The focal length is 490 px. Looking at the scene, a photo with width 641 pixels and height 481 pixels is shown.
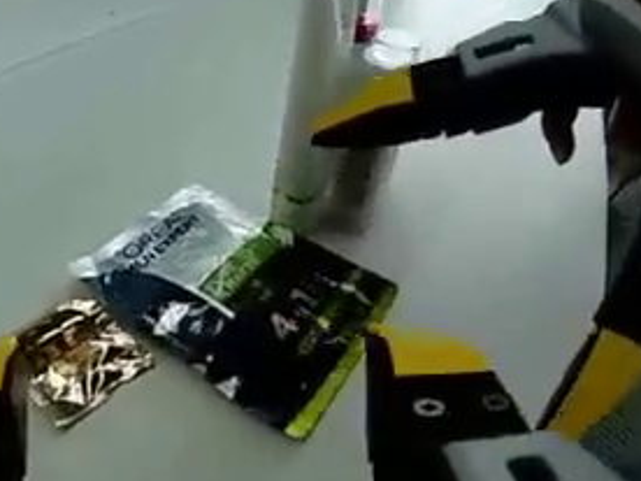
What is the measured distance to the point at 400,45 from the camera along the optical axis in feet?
0.88

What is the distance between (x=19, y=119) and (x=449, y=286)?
35.9cm

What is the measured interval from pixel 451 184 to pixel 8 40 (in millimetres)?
497

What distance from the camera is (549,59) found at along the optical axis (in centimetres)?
16.8

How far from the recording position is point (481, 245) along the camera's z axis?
340 mm

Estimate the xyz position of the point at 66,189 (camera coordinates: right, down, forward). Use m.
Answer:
(-0.174, -0.030, 0.305)

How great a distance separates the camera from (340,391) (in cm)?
24.6

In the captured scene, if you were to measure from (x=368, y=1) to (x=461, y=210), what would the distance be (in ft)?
0.56

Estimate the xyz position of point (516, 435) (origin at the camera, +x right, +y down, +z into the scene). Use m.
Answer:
(0.036, 0.036, 0.079)

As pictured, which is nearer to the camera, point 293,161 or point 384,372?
point 384,372

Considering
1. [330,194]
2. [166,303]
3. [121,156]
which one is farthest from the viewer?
[121,156]

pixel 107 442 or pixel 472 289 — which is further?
pixel 472 289

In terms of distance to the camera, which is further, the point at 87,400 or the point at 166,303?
the point at 166,303

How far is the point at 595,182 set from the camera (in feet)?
1.38

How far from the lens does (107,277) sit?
26.0 cm

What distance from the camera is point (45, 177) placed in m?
0.31

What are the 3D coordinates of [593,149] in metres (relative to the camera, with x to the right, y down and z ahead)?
(0.299, -0.074, 0.466)

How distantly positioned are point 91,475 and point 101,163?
0.23 meters

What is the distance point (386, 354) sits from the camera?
0.11 metres

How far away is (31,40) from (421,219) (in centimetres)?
46.0

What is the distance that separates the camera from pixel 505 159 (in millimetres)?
425

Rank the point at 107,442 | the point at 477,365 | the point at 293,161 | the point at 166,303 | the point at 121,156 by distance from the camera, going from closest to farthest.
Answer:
the point at 477,365, the point at 107,442, the point at 166,303, the point at 293,161, the point at 121,156

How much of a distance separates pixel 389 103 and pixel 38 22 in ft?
1.72
